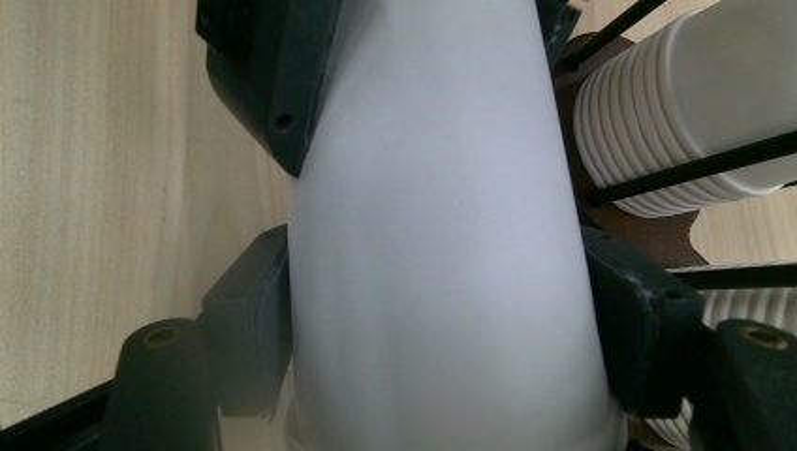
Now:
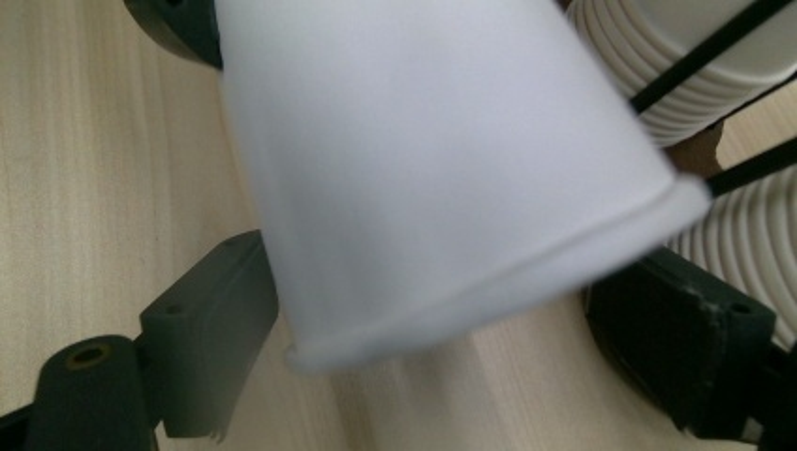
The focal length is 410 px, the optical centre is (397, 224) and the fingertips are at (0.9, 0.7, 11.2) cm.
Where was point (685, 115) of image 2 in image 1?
[679, 200]
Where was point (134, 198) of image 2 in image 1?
[144, 170]
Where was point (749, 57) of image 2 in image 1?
[753, 174]
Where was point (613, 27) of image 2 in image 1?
[645, 109]
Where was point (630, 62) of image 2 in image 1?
[651, 146]
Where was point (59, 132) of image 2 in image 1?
[68, 78]
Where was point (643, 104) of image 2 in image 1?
[651, 187]
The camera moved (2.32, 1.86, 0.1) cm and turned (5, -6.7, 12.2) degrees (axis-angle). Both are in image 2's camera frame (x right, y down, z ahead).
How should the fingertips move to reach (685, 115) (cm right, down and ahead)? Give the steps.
Match in image 1: (679, 200)
Lens distortion: small
Corrected for the turn = (679, 200) rotated by (-5, 6.7, -12.2) degrees = (744, 166)
Shift in x = 744 − 685 = 59 px
Pixels from centre = 744 − 397 = 347 px
Depth = (focal length × move right − pixels from centre × move ahead) ÷ shift = (410 × 2.32 − 347 × 0.1) ÷ 59 = (951.2 − 34.7) ÷ 59 = 916.5 ÷ 59 = 15.5 cm
Right of the camera = (x − centre x) × depth ÷ focal length = (685 − 397) × 15.5 ÷ 410 = 10.9 cm
Down from the camera = (y − centre y) × depth ÷ focal length = (115 − 224) × 15.5 ÷ 410 = -4.1 cm
From the fingertips = (right, down, depth) − fingertips = (10.9, -4.1, 15.5) − (0.9, 0.7, 11.2) = (10.0, -4.8, 4.3) cm
Between the fingers? no
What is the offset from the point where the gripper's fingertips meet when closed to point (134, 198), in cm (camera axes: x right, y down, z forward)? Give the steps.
Match in image 1: (144, 170)
Lens distortion: small
Corrected for the turn = (144, 170) rotated by (-5, 6.7, -12.2) degrees = (205, 254)
Shift in x = 205 − 134 = 71 px
Pixels from centre = 205 − 397 = -192 px
Depth = (focal length × move right − pixels from centre × move ahead) ÷ shift = (410 × 2.32 − (-192) × 0.1) ÷ 71 = (951.2 − (-19.2)) ÷ 71 = 970.4 ÷ 71 = 13.7 cm
Right of the camera = (x − centre x) × depth ÷ focal length = (134 − 397) × 13.7 ÷ 410 = -8.8 cm
Down from the camera = (y − centre y) × depth ÷ focal length = (198 − 224) × 13.7 ÷ 410 = -0.9 cm
From the fingertips = (right, down, depth) − fingertips = (-8.8, -0.9, 13.7) − (0.9, 0.7, 11.2) = (-9.7, -1.6, 2.5) cm
Between the fingers? no
